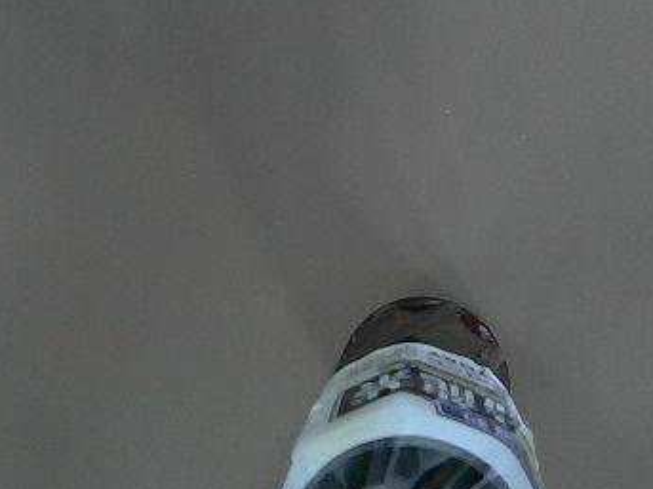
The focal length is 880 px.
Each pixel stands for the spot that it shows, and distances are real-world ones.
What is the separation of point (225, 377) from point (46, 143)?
0.411 feet

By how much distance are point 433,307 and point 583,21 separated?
0.126 meters

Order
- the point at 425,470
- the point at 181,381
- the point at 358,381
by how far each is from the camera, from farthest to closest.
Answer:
the point at 181,381 → the point at 358,381 → the point at 425,470

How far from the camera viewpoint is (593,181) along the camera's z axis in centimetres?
34.3

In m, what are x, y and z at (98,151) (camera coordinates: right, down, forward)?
(-0.097, -0.040, 0.371)

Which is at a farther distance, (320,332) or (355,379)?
(320,332)

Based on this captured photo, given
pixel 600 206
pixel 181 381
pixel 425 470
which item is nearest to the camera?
pixel 425 470

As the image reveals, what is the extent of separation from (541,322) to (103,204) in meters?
0.186

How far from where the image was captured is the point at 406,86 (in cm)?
35.0

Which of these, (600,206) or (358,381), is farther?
(600,206)

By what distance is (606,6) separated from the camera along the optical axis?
33.6 centimetres

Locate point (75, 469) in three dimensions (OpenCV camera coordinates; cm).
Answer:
(-10.7, 9.5, 38.3)

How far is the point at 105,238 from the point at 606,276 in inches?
8.05

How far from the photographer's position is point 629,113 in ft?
1.111

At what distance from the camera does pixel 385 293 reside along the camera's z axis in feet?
1.175

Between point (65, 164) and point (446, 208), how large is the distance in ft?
0.530

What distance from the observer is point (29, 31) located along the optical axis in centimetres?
37.1

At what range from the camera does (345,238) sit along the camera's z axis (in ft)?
1.177

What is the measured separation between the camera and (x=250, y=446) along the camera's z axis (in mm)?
371

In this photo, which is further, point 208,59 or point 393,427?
point 208,59

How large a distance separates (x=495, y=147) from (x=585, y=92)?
0.133ft

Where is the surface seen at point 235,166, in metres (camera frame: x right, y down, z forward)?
(-0.038, -0.032, 0.363)

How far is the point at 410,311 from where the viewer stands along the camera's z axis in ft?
1.101
